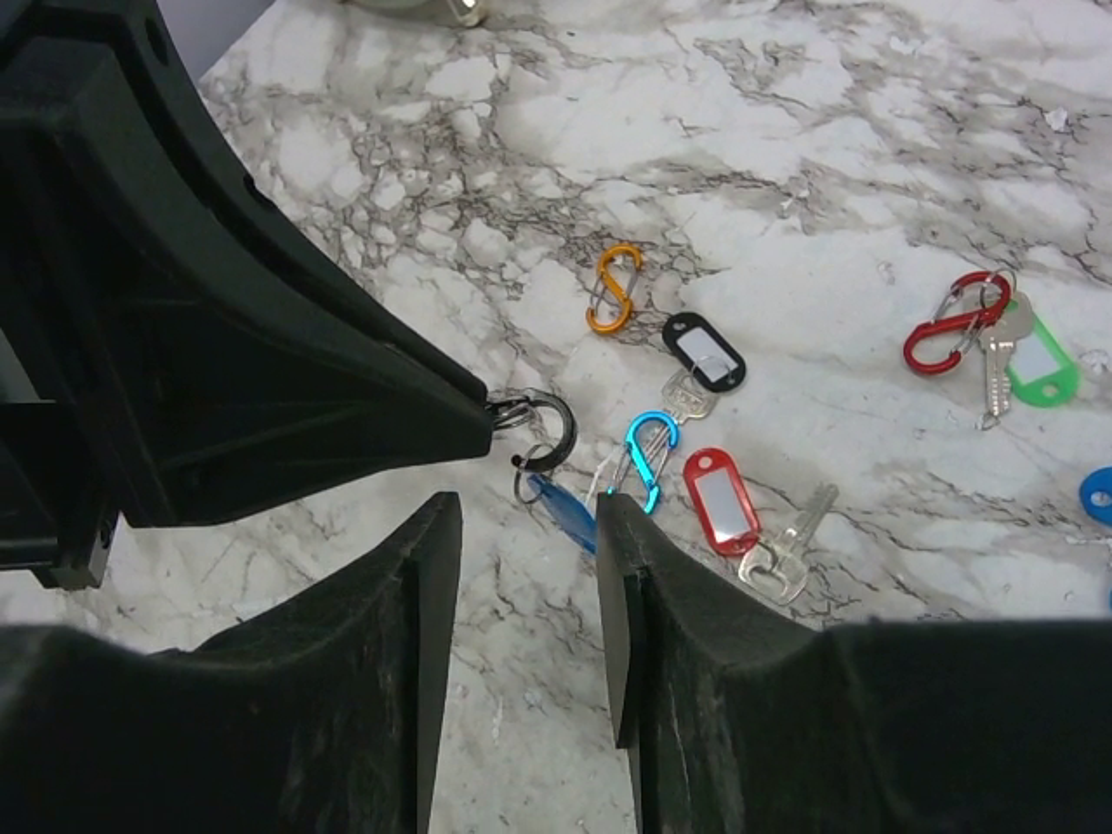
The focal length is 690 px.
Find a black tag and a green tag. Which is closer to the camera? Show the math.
Black tag: at (701, 348), depth ≈ 31.5 cm
Green tag: at (1045, 374), depth ≈ 26.1 cm
Depths: 26.1 < 31.5
Closer: green tag
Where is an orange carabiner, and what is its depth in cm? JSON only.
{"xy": [608, 285], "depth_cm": 34.5}
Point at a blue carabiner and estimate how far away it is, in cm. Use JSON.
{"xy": [638, 459], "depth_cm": 30.1}
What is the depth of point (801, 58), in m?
0.365
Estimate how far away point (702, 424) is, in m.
0.304
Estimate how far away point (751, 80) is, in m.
0.372
